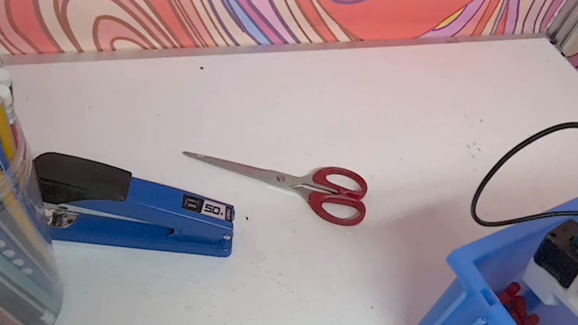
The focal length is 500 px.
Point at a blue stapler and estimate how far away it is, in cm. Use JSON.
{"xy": [107, 206], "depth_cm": 36.5}
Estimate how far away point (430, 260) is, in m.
0.480
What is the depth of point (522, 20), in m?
0.826
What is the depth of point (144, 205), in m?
0.369
